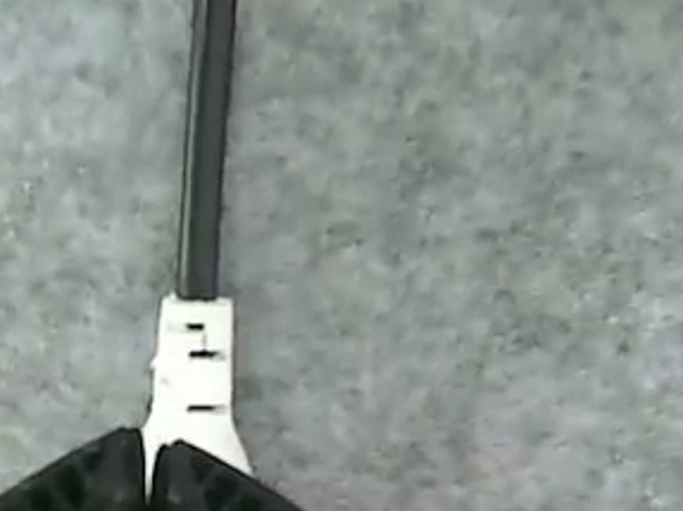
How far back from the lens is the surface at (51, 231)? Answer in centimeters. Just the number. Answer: 14.1
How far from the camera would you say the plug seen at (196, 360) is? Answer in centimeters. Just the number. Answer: 14.0
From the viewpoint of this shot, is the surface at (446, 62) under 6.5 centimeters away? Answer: no
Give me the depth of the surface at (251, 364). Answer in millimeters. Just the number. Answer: 148
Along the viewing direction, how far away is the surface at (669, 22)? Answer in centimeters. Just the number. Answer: 14.3
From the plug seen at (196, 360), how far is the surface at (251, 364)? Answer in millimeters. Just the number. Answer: 11
